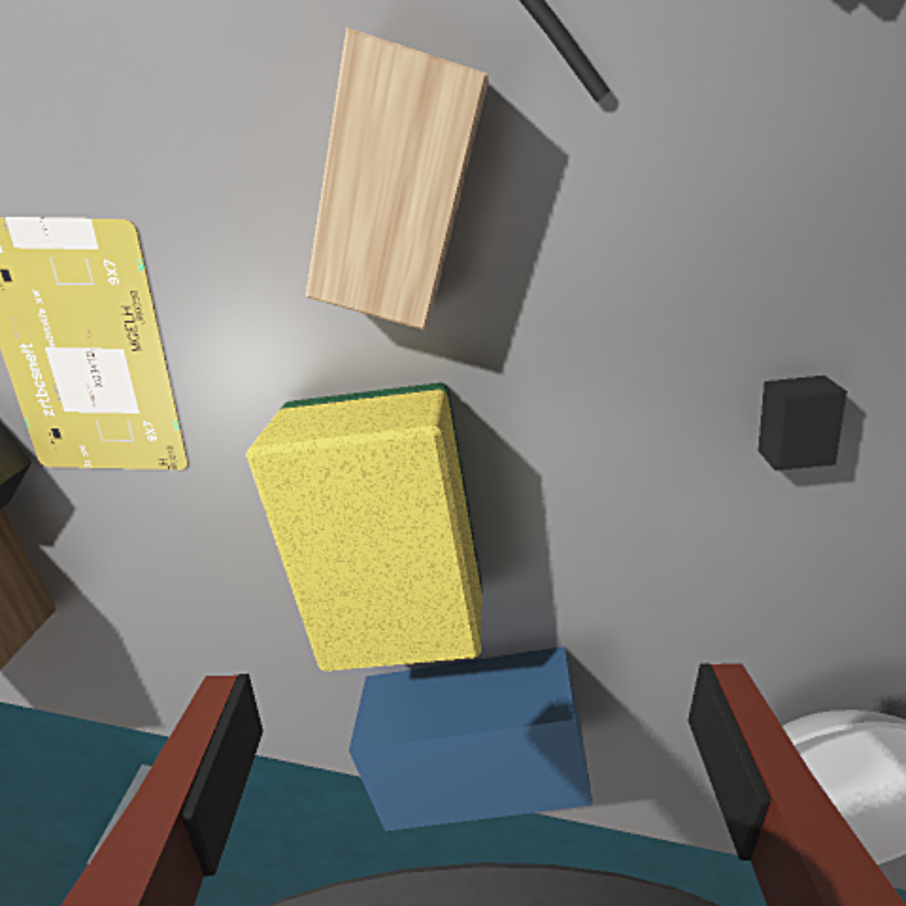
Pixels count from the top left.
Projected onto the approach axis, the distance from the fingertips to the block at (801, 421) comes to 9 cm.
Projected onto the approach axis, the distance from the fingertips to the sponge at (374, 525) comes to 7 cm.
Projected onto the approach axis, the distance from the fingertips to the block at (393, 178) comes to 8 cm.
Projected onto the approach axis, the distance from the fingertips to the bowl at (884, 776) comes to 9 cm.
